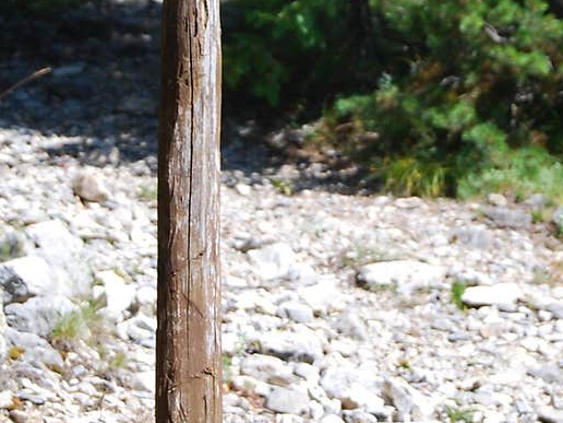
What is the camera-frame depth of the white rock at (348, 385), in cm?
578.5
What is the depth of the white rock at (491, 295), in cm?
683.2
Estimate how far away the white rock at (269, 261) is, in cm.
700.8
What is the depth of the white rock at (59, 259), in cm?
613.3
